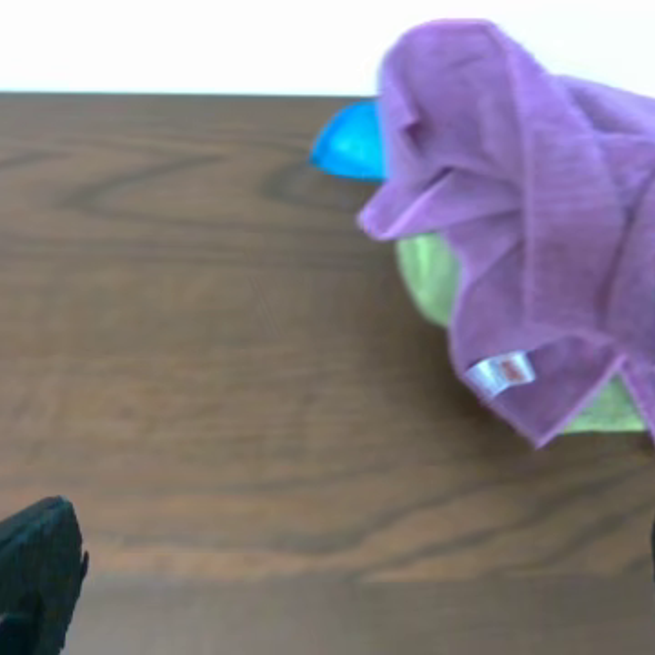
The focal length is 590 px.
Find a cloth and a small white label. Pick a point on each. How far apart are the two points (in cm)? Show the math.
Cloth: at (617, 215), depth ≈ 29.0 cm
Small white label: at (503, 372), depth ≈ 31.6 cm
Difference across the image ≈ 9.4 cm
Depth difference = 31.6 − 29.0 = 2.6 cm
Total distance = √(difference across the image² + depth difference²) = √(9.4² + 2.6²) = 9.8 cm
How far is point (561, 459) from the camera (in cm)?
33.3
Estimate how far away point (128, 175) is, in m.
0.41
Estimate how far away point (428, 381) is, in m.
0.35
